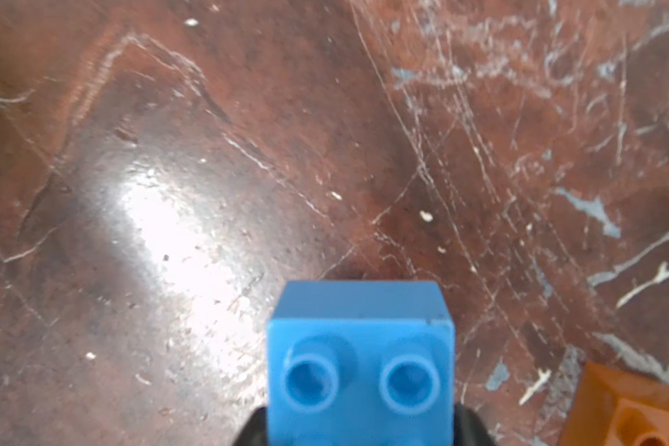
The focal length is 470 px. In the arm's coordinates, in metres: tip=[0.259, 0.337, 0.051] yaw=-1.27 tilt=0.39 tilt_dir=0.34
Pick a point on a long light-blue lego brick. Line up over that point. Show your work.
Long light-blue lego brick: at (359, 338)
Going straight down, the gripper lands at: (363, 427)
Offset right in the image ≈ 0.000 m
Offset up in the image ≈ 0.022 m
Image right, in the arm's axes = (cos(yaw), sin(yaw)) = (cos(-1.27), sin(-1.27)) = (0.296, -0.955)
Image up, in the arm's axes = (-sin(yaw), cos(yaw)) = (0.955, 0.296)
Move = offset right × image right + offset up × image up = 0.000 × (0.296, -0.955) + 0.022 × (0.955, 0.296) = (0.021, 0.007) m
Target = tip + move = (0.259, 0.337) + (0.021, 0.007) = (0.280, 0.344) m
Length of the move = √(0.021² + 0.007²) = 0.022 m
Lined up already (within 0.02 m)? 0.022 ≥ 0.02, so no
